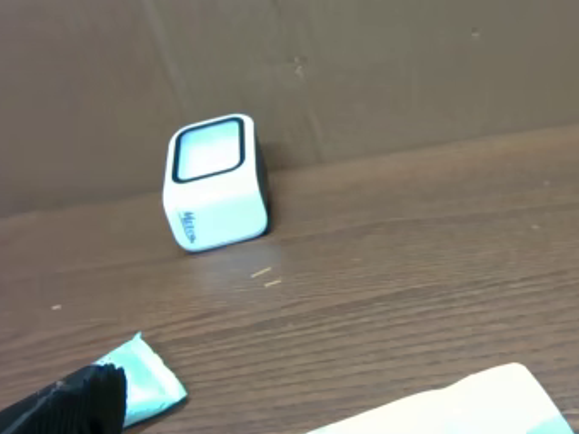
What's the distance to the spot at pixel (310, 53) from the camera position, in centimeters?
Its depth is about 59.7 cm.
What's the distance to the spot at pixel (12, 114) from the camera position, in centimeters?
Its depth is about 73.6 cm.
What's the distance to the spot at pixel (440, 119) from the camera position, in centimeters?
Its depth is about 59.5 cm.
